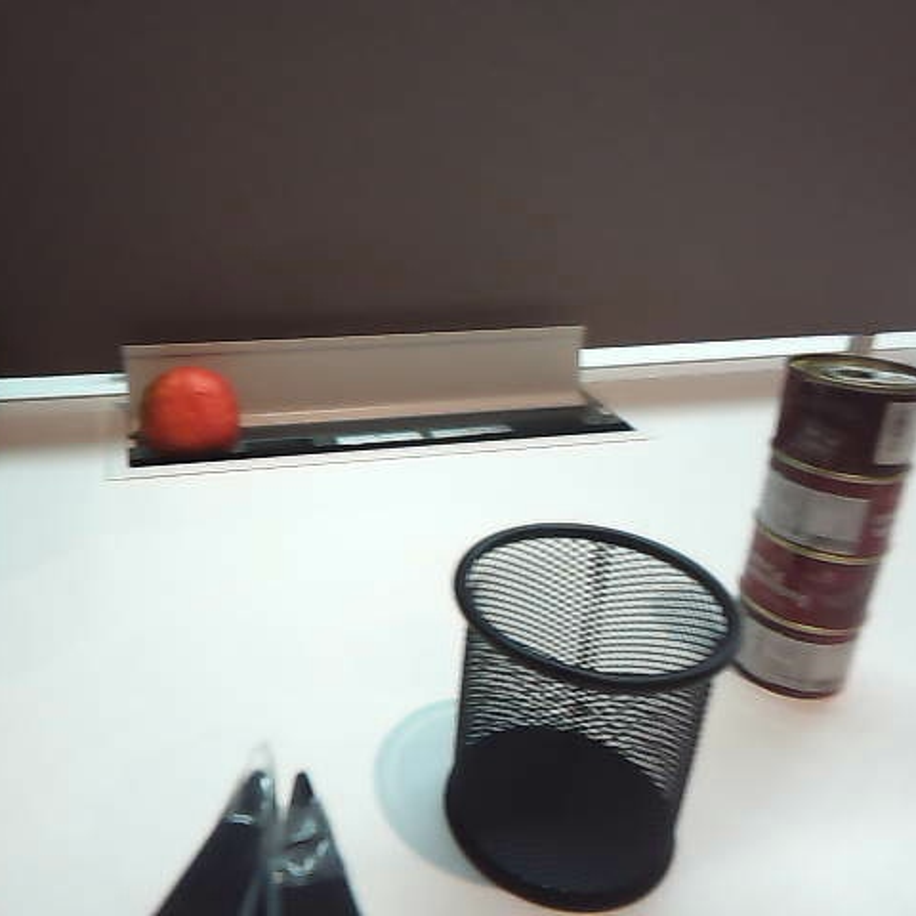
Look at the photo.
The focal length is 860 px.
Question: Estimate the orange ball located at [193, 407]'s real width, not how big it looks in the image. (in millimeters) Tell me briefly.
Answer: The orange ball located at [193, 407]: about 68 millimeters.

